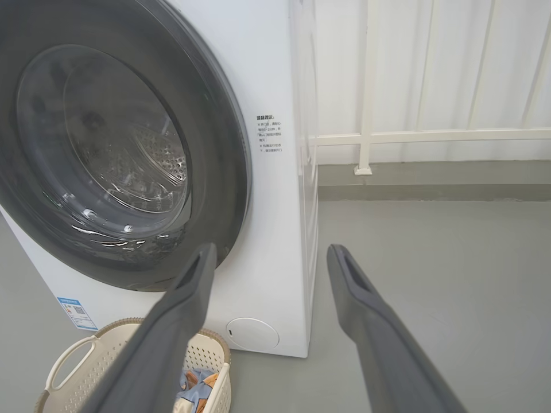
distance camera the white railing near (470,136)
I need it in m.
1.025m
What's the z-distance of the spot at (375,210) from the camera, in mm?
1039mm
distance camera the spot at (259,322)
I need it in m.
0.519m
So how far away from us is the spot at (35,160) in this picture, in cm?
43.8cm
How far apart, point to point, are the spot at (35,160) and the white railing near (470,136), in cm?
125.1cm
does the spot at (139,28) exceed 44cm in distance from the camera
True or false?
False
